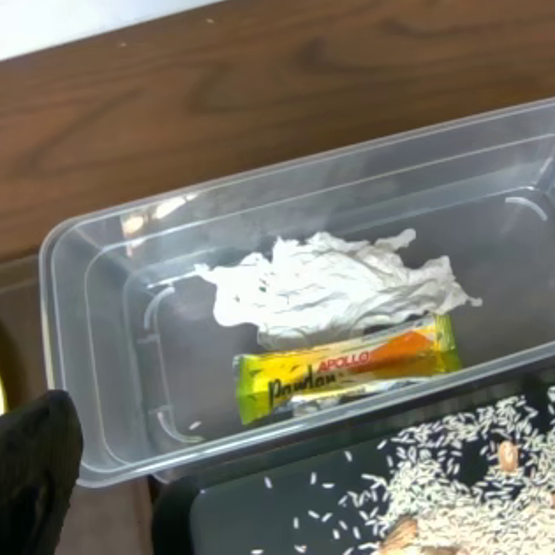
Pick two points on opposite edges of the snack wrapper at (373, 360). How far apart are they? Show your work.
Actual size ~ 13.6 cm
Endpoints: (236, 391), (454, 342)
Size in pixels = sqrt((454 - 236)**2 + (391 - 342)**2) = 223 px
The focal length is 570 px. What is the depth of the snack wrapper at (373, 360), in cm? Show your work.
Distance = focal length * actual size / size in pixels = 570 * 13.6 / 223 = 34.8 cm
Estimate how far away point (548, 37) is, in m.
0.475
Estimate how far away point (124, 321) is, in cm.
35.1
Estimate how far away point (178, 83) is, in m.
0.453
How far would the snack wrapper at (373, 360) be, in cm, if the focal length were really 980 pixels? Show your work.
Distance = focal length * actual size / size in pixels = 980 * 13.6 / 223 = 59.8 cm
